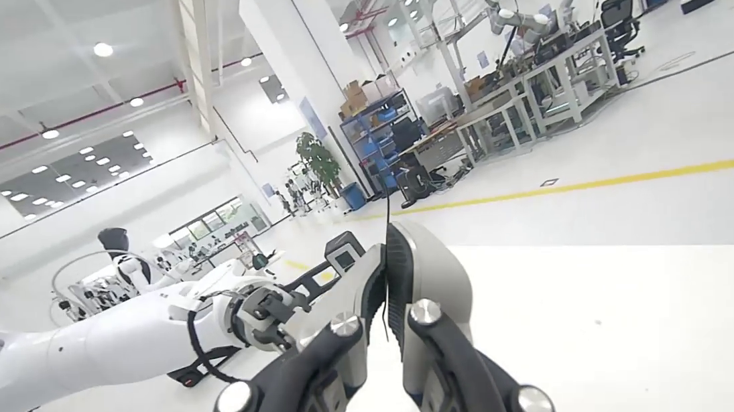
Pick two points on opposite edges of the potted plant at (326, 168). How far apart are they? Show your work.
Real size ≈ 125.4 cm
Opposite edges: (298, 137), (342, 186)
Apparent size = sqrt((342 - 298)^2 + (186 - 137)^2) = 66 px
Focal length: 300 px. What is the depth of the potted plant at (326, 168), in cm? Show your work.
Depth = focal length * real size / apparent size = 300 * 125.4 / 66 = 570.0 cm
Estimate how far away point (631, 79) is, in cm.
374.5
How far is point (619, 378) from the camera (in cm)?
32.6
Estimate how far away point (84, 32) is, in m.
4.470
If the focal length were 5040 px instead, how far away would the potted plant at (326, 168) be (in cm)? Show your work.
Depth = focal length * real size / apparent size = 5040 * 125.4 / 66 = 9576.0 cm
